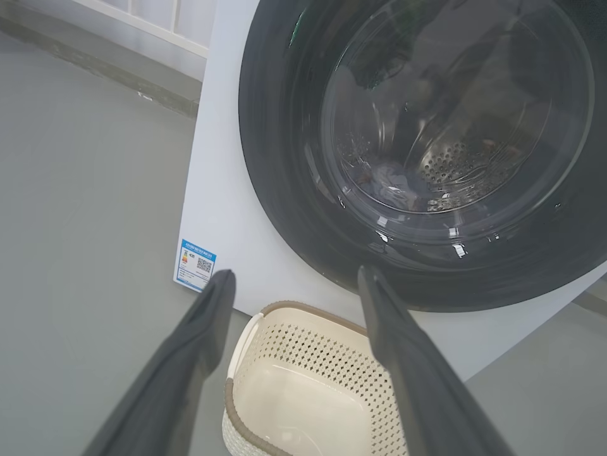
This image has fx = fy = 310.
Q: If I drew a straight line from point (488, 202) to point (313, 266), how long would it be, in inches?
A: about 9.4 inches
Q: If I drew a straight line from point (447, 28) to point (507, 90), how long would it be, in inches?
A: about 3.7 inches
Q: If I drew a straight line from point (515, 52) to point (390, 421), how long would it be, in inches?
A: about 18.9 inches
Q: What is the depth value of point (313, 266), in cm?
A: about 42.5 centimeters
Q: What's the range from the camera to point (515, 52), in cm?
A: about 30.3 centimeters
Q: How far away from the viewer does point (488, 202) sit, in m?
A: about 0.386 meters
